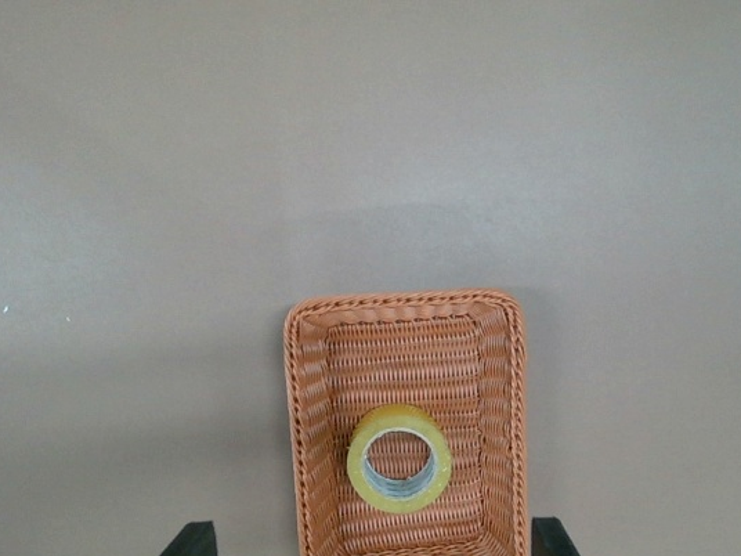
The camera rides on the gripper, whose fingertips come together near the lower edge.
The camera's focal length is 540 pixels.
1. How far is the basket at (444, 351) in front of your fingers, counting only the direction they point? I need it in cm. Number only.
43.9
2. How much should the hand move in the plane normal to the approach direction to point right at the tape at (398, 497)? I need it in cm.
right: 0.3, down: 16.5
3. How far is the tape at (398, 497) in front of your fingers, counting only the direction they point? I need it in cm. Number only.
40.1
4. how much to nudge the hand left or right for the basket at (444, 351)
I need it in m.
right: 0.054
